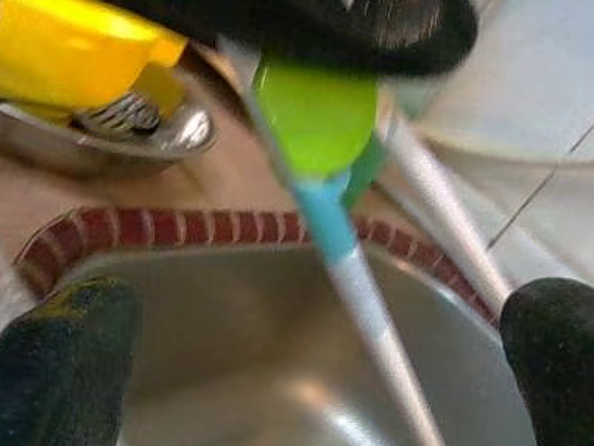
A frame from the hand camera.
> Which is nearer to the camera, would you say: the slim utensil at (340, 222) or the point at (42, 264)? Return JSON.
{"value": "slim utensil at (340, 222)"}
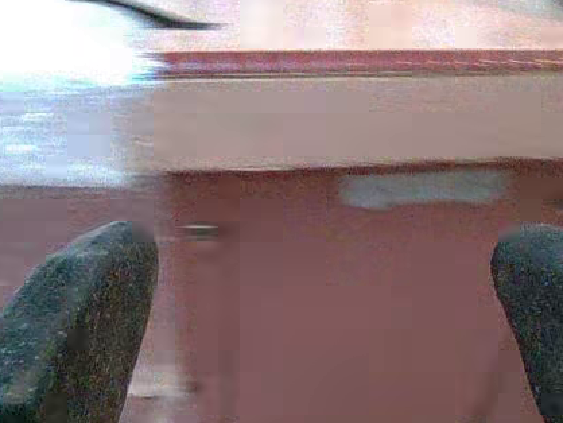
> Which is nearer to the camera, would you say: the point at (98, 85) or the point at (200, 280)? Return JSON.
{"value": "point at (98, 85)"}
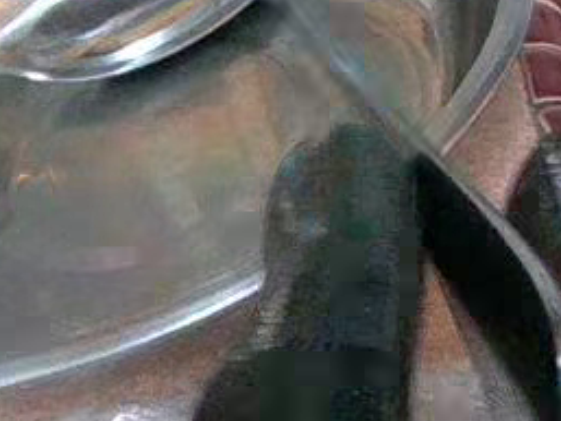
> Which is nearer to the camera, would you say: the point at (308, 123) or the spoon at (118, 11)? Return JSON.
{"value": "point at (308, 123)"}
